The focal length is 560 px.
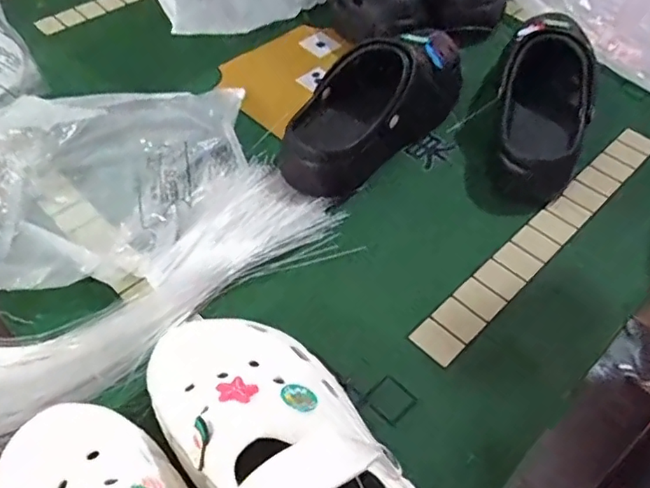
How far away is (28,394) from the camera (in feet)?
1.375

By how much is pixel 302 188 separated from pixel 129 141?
19.9 cm

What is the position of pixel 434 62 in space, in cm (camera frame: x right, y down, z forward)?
(11.5, -18.9, 57.9)

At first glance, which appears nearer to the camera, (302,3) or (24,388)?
(24,388)

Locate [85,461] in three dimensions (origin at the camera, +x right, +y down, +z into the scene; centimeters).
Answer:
(-13.7, 12.4, 32.2)

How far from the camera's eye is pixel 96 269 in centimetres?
50.5

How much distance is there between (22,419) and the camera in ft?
1.359

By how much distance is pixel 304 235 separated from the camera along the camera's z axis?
1.763 ft

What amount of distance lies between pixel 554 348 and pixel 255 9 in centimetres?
57.1

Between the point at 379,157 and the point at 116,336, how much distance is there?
29.1 centimetres

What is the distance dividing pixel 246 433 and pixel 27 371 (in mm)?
216

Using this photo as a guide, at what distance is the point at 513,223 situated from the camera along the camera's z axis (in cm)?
55.1

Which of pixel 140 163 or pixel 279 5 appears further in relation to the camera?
pixel 279 5

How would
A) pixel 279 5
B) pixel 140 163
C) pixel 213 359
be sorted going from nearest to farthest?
pixel 213 359
pixel 140 163
pixel 279 5

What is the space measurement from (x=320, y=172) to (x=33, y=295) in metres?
0.273

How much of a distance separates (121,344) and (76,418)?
10.0cm

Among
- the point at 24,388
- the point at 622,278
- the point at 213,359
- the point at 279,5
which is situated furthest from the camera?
the point at 279,5

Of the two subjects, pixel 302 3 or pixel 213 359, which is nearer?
pixel 213 359

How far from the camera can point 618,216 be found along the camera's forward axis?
57.0 cm

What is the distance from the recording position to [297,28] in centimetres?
75.8

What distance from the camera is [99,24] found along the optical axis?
0.750 metres

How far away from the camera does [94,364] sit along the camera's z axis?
0.438 meters

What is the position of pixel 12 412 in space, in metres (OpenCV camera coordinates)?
(-0.230, 0.124, 0.413)
